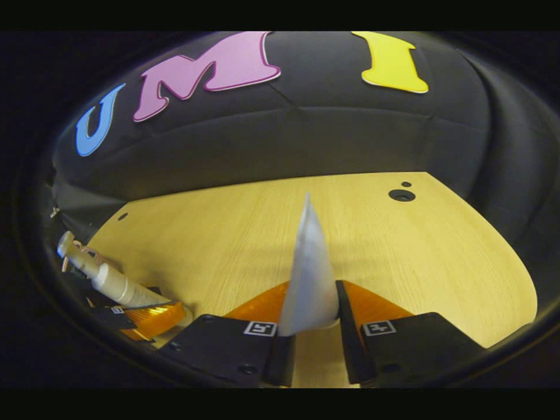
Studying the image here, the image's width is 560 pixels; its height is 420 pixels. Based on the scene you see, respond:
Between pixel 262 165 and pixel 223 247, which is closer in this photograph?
pixel 223 247

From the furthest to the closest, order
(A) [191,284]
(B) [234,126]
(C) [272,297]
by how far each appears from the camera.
(B) [234,126] → (A) [191,284] → (C) [272,297]

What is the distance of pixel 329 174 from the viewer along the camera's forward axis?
47.0cm

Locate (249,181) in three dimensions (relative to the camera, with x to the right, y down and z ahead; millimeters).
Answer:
(-92, -94, 509)

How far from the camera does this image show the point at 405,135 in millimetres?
330

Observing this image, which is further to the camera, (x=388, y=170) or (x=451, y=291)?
(x=388, y=170)

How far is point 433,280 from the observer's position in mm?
139

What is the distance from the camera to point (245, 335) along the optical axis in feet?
0.193

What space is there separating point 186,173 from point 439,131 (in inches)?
30.35

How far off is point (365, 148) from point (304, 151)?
156 millimetres

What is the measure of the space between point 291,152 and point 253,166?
113 mm

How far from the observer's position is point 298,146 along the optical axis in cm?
40.7

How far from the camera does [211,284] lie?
0.222 m

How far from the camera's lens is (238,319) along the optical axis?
7.3 cm

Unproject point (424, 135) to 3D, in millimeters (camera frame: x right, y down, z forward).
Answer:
(377, -257, 312)

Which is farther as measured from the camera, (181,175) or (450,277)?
(181,175)

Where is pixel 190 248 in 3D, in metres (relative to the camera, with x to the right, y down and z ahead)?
(-0.182, 0.078, 0.305)

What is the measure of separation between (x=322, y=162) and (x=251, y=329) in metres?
0.449

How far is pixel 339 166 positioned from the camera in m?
0.447

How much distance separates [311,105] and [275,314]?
407 millimetres

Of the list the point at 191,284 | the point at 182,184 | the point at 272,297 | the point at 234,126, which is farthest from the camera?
the point at 182,184

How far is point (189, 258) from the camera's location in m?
0.279

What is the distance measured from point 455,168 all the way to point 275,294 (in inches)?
27.10
